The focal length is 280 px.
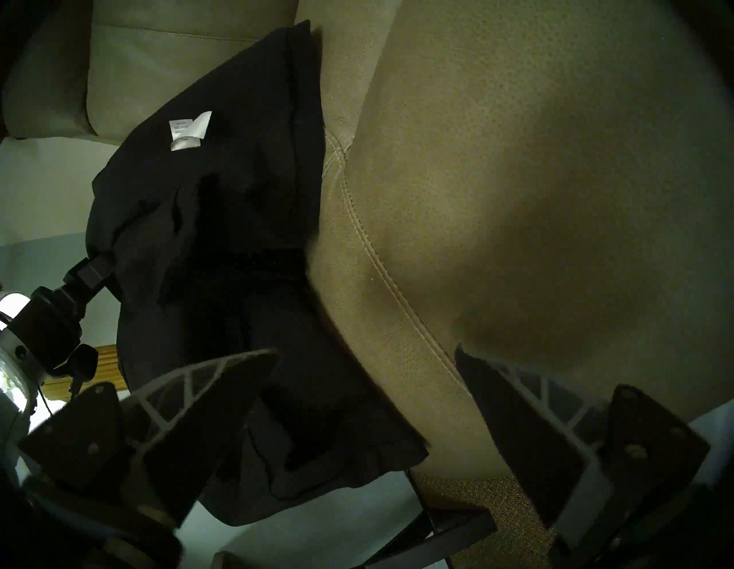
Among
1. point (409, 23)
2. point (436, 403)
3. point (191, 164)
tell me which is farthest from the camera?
point (191, 164)

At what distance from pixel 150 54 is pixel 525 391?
1.763 ft

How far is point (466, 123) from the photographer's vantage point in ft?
0.32

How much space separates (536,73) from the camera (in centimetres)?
7.2

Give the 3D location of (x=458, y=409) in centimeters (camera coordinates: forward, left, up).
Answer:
(14.8, -5.3, -7.3)

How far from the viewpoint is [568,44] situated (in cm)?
6.1

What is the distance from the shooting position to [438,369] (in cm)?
14.7

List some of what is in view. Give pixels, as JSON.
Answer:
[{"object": "jacket", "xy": [218, 238]}]

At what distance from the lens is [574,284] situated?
86 mm

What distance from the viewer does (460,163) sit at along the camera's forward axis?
0.10m

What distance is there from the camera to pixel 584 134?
0.07 meters

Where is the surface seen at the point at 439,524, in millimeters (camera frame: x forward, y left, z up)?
(861, -273, -878)

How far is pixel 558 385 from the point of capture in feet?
0.23

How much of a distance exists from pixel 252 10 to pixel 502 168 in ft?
1.36

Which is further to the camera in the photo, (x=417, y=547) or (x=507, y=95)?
(x=417, y=547)

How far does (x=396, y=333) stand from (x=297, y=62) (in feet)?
0.72

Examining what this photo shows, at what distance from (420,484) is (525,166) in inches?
48.79
